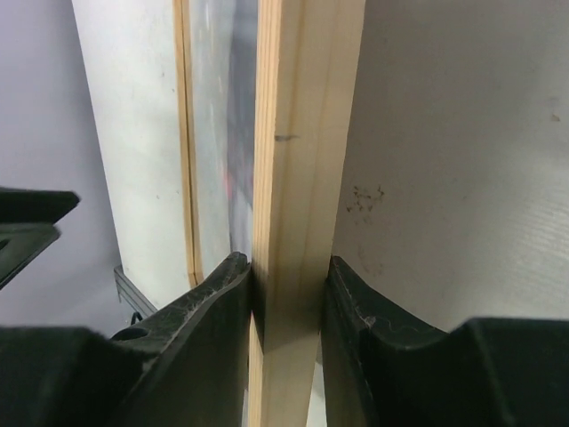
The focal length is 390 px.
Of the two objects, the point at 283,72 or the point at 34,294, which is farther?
the point at 34,294

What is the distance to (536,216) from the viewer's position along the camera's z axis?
0.629 ft

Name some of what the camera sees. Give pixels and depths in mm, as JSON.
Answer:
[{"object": "wood rail", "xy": [306, 133], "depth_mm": 102}]

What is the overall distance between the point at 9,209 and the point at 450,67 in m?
0.392

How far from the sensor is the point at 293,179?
0.106m

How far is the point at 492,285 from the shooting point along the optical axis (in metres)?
0.220

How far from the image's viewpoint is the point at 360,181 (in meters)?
0.271

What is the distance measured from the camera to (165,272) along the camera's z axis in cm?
61.7

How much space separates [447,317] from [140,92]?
0.456 metres

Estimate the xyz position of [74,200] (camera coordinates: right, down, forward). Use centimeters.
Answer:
(-20.3, -1.3, 37.6)

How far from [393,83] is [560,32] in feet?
0.285

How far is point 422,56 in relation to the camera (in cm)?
21.4

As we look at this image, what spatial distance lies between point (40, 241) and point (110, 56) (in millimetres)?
352

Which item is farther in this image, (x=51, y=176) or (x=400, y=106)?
(x=51, y=176)

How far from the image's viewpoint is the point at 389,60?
0.229 metres

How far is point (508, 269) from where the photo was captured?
0.210 metres

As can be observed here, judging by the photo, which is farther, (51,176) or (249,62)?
(51,176)

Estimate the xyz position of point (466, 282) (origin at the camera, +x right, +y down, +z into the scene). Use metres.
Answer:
(0.111, 0.042, 0.232)
